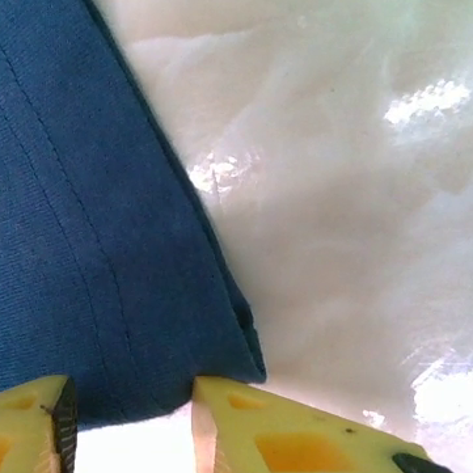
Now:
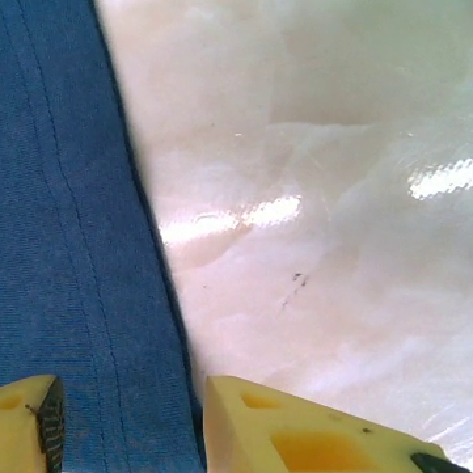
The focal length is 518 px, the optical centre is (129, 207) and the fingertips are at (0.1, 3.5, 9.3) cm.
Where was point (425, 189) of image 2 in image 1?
[328, 109]
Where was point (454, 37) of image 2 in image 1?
out of view
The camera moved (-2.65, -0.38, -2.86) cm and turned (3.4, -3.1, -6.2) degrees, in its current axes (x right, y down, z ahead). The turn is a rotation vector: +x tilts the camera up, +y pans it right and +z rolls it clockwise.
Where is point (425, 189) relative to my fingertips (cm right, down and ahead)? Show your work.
Match in image 1: (328, 109)
Lens distortion: small
Without the rotation = (328, 109) rotated by (-3.4, 3.1, 6.2) degrees = (367, 162)
Disparity in x = 367 − 425 = -58 px
Pixels from centre = 367 − 129 = 238 px
Depth = (focal length × move right − pixels from centre × move ahead) / disparity = (518 × (-2.65) − 238 × (-2.86)) / (-58) = (-1372.7 − (-680.68)) / (-58) = -692.02 / (-58) = 11.9 cm
Right of the camera = (x − centre x) × depth / focal length = (425 − 129) × 11.9 / 518 = 6.8 cm
Down from the camera = (y − centre y) × depth / focal length = (189 − 207) × 11.9 / 518 = -0.4 cm
From the fingertips = (right, down, depth) − fingertips = (6.8, -0.4, 11.9) − (0.1, 3.5, 9.3) = (6.7, -3.9, 2.6) cm
Between the fingers? no
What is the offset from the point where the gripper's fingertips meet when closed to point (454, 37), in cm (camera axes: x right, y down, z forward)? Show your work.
Match in image 1: out of view, so can't triangulate
Depth by eye ≈ 11.0 cm
Right of the camera = (x − centre x) × depth / focal length = (454 − 129) × 11.0 / 518 = 6.9 cm
Down from the camera = (y − centre y) × depth / focal length = (37 − 207) × 11.0 / 518 = -3.6 cm
From the fingertips = (right, down, depth) − fingertips = (6.9, -3.6, 11.0) − (0.1, 3.5, 9.3) = (6.8, -7.1, 1.7) cm
Between the fingers? no
